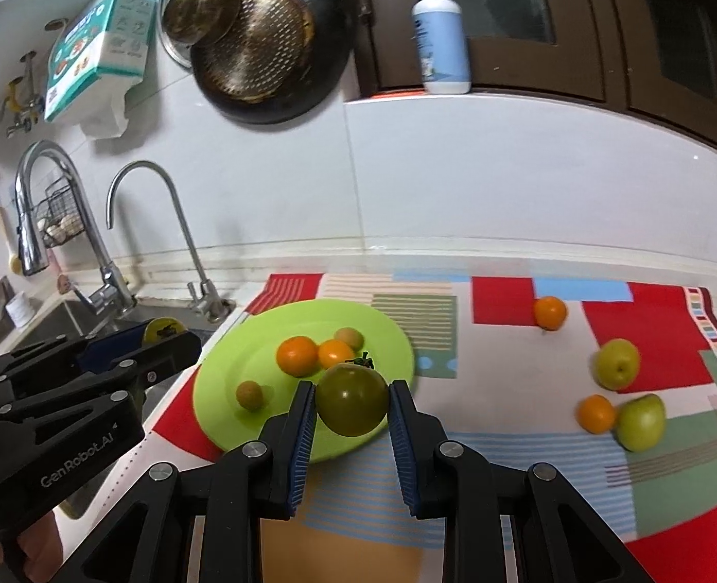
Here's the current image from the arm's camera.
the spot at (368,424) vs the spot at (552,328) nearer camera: spot at (368,424)
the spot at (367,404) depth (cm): 10.9
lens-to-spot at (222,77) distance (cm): 30.9
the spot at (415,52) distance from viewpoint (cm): 34.2
